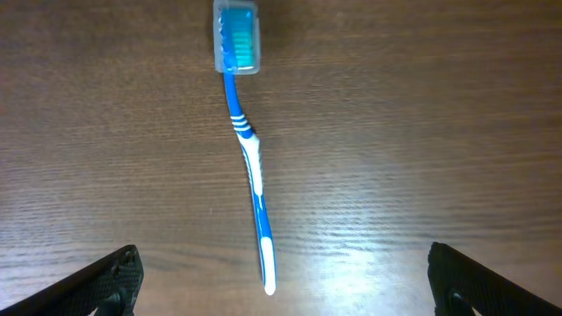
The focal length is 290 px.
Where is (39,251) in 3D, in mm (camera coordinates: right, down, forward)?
(-167, 66, 197)

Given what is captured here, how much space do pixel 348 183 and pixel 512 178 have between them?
11.6 centimetres

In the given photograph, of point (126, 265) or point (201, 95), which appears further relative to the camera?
point (201, 95)

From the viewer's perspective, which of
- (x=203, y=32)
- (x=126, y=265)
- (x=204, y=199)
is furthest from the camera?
(x=204, y=199)

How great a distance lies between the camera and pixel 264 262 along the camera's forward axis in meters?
0.206

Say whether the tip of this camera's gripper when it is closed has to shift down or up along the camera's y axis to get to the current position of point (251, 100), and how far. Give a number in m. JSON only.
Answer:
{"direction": "up", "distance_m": 0.069}

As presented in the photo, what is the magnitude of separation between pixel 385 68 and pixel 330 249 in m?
0.128

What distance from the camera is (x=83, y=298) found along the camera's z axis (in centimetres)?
6.9

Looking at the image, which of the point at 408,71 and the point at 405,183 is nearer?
the point at 408,71

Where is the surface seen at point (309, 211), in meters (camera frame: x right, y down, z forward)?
(0.021, 0.037, 0.197)

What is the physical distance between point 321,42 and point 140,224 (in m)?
0.167

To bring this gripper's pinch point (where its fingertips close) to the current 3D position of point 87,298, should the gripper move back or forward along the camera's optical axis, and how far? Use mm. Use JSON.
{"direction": "back", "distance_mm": 25}

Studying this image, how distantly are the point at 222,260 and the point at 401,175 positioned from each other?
13.9 centimetres

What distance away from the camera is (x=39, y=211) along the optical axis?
7.40 inches

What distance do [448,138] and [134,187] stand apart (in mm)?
208

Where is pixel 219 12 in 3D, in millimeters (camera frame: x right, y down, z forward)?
(-30, -74, 145)

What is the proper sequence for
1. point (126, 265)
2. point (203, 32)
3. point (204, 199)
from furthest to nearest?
1. point (204, 199)
2. point (203, 32)
3. point (126, 265)

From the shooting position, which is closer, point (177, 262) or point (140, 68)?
point (140, 68)

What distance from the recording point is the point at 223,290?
0.699 ft

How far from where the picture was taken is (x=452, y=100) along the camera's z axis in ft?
0.587

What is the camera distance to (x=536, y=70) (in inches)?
6.92

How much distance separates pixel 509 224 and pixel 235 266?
8.00 inches

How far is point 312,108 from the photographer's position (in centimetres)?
17.6

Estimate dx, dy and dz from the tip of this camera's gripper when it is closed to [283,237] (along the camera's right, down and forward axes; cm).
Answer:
(0.4, 2.2, 10.7)

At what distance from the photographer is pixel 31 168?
179mm

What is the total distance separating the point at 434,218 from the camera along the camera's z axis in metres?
0.203

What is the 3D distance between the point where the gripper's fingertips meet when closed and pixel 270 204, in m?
0.099
